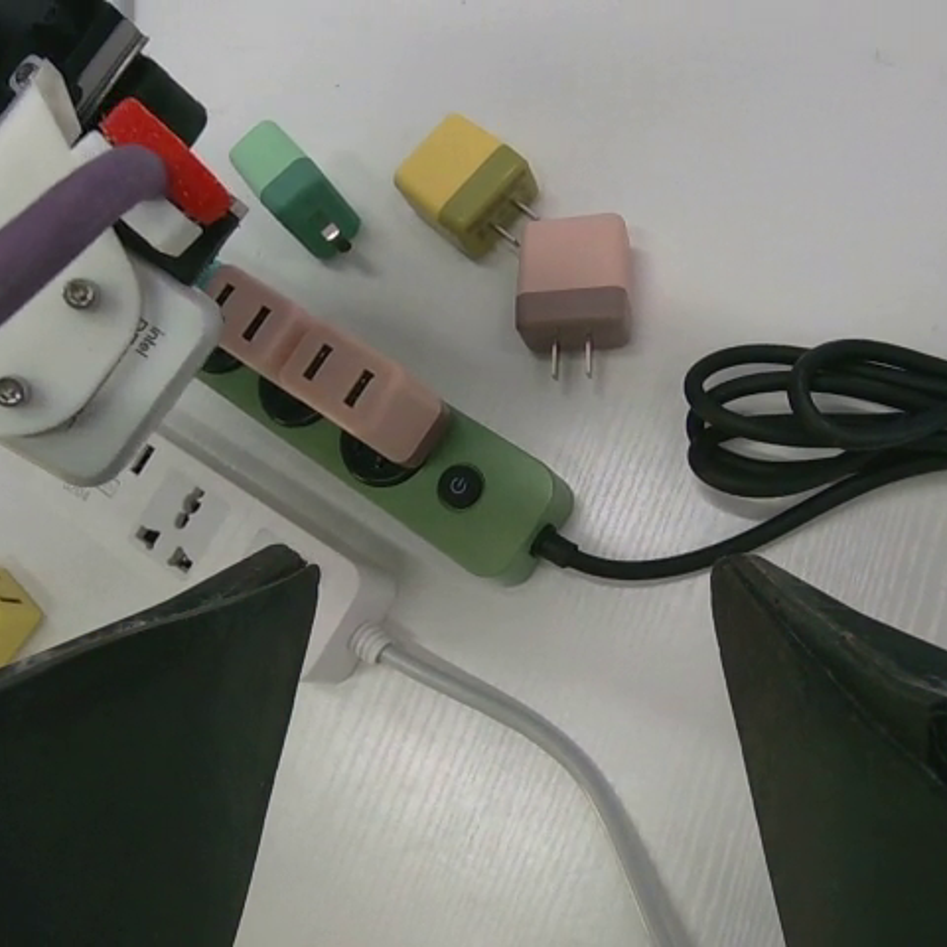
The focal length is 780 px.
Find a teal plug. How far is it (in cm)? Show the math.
Pixel: (267, 158)
Edge pixels: (245, 136), (350, 249)
Apparent size = sqrt((350 - 245)**2 + (249 - 136)**2) = 154 px
True size ~ 6.2 cm
Depth = focal length * true size / apparent size = 780 * 6.2 / 154 = 31.4 cm
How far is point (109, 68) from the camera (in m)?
0.162
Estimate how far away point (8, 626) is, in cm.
32.1
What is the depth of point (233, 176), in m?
0.369
